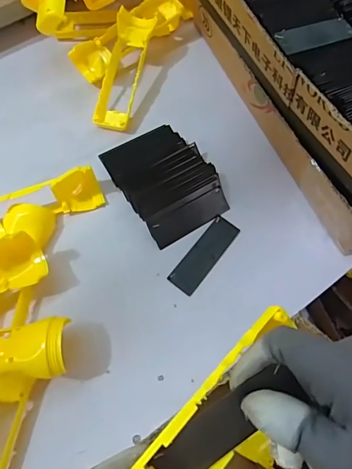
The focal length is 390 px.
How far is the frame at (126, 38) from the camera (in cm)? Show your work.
Edge pixels: (137, 17), (105, 128)
Actual size ≈ 14.6 cm
Size in pixels = sqrt((137 - 105)^2 + (128 - 17)^2) = 116 px
Depth = focal length * actual size / size in pixels = 390 * 14.6 / 116 = 49.1 cm
